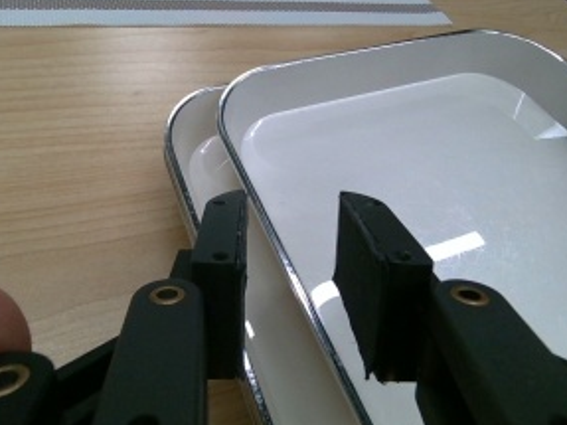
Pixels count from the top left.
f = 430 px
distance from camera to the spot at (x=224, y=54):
21.2 cm
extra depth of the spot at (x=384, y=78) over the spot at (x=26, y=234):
7.0 cm
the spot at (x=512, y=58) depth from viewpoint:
21.0 cm
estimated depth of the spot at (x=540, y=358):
5.6 cm
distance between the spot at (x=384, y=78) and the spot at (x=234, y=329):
16.0 cm
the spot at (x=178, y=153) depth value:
15.3 cm
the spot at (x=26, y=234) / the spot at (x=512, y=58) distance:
22.2 cm
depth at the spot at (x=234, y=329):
7.5 cm
